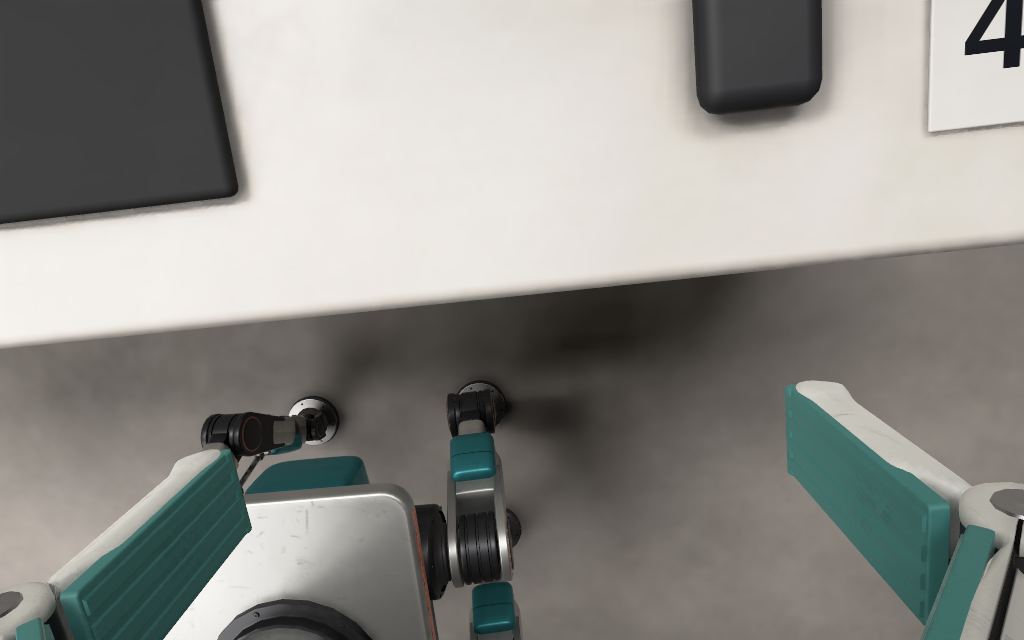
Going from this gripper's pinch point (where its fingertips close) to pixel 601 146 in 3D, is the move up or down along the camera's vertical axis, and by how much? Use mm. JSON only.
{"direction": "up", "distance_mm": 143}

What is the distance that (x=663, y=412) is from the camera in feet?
3.942

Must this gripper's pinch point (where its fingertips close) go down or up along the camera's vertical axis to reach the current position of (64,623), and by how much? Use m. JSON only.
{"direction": "down", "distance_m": 0.021}

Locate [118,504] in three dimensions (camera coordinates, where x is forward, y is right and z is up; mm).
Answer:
(1298, -802, -376)

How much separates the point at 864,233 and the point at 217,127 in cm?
40.3

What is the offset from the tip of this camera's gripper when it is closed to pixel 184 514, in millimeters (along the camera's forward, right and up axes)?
(-23, -74, -8)

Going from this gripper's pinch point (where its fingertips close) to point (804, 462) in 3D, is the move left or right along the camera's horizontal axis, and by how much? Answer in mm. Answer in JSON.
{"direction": "right", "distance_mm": 71}

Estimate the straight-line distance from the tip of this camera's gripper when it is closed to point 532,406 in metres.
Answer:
1.051

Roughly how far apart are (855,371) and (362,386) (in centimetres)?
91.8

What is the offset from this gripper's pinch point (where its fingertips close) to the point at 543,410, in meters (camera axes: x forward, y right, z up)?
(1.043, 0.061, -0.136)

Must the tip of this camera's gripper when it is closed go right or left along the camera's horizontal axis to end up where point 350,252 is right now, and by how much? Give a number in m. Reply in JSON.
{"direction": "left", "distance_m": 0.103}

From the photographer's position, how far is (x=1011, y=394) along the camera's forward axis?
116.3 cm

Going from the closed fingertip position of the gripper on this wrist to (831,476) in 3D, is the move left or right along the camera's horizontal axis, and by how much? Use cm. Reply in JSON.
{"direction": "right", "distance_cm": 7.2}

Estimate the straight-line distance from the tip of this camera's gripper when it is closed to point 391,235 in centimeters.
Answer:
26.8

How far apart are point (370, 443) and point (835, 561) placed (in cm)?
94.2

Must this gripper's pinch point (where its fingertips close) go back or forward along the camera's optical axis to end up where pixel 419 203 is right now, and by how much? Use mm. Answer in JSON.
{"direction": "forward", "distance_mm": 235}

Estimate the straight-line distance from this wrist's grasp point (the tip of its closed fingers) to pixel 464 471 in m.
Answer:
0.655

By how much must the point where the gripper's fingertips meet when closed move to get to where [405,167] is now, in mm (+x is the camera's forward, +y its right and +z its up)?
(230, -65, 132)

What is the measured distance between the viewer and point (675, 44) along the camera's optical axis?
14.81 inches

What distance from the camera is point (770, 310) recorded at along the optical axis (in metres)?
1.150
